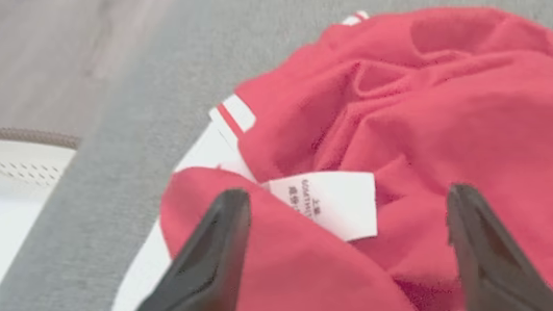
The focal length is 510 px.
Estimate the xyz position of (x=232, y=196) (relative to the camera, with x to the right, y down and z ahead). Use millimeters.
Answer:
(-8, 8, 104)

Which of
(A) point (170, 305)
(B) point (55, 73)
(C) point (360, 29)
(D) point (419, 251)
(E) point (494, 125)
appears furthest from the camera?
(B) point (55, 73)

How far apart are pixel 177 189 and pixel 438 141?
0.084m

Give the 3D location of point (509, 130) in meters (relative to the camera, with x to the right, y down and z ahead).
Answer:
(0.074, -0.008, 0.154)

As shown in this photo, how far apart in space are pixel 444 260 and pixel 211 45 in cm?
20.1

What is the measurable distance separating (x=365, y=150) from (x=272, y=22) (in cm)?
14.3

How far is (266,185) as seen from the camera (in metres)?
0.167

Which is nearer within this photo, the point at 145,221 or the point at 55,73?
the point at 145,221

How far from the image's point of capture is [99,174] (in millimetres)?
251

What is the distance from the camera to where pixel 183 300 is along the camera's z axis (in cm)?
8.2

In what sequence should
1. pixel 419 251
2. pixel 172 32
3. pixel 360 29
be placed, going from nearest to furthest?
pixel 419 251, pixel 360 29, pixel 172 32

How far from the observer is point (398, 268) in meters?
0.131

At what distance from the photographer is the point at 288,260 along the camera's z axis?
0.140 meters

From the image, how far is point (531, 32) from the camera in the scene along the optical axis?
0.651 feet

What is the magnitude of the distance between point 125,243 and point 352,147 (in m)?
0.107

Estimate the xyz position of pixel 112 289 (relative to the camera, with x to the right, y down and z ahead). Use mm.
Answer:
(-63, 53, 208)

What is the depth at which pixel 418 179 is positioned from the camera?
6.37 inches

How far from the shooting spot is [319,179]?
0.532 feet

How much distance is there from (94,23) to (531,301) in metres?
0.943

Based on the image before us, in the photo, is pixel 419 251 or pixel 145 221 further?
pixel 145 221

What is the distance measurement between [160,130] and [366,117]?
11.9cm

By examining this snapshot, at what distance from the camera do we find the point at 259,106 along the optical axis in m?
0.198

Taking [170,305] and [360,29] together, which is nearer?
[170,305]
